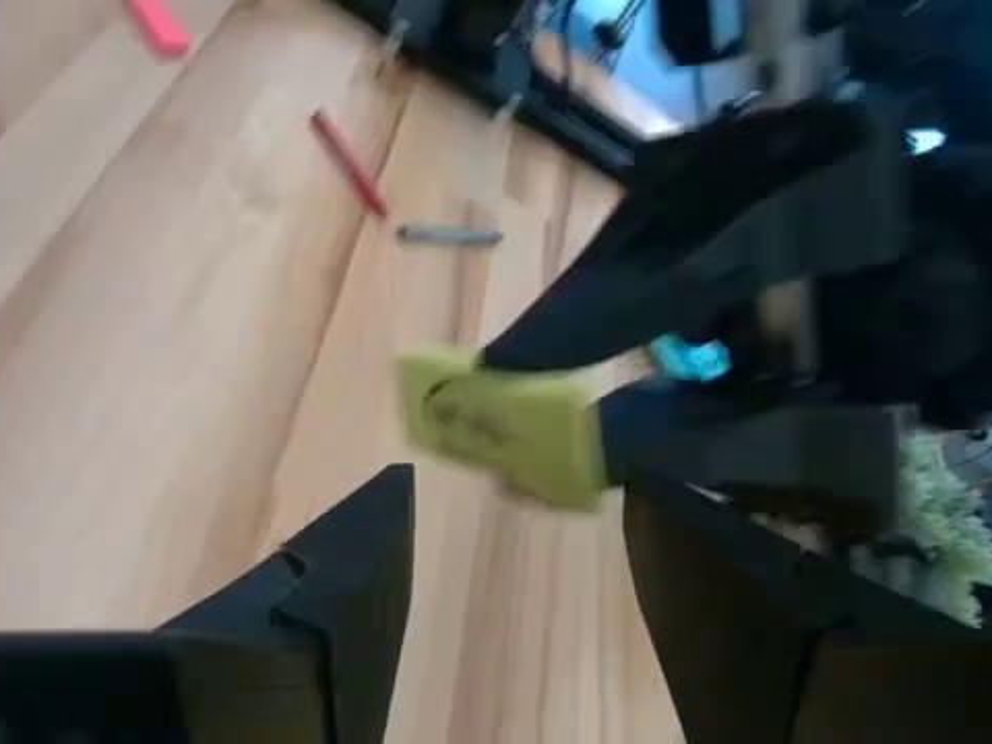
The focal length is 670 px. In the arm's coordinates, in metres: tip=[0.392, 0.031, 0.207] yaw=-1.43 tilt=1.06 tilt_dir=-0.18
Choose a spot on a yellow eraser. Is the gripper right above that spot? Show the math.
Yellow eraser: pixel (501, 430)
Spot straight below the gripper: (530, 489)
Error right in the picture ≈ -0.005 m
Error up in the picture ≈ 0.010 m
Picture right, in the arm's axes = (cos(yaw), sin(yaw)) = (cos(-1.43), sin(-1.43)) = (0.140, -0.990)
Picture up, in the arm's axes = (-sin(yaw), cos(yaw)) = (0.990, 0.140)
Move = error right × picture right + error up × picture up = -0.005 × (0.140, -0.990) + 0.010 × (0.990, 0.140) = (0.009, 0.006) m
Goal = tip + move = (0.392, 0.031) + (0.009, 0.006) = (0.401, 0.037) m
Length of the move = √(0.009² + 0.006²) = 0.011 m
Lined up (within 0.02 m)? 0.011 < 0.02, so yes
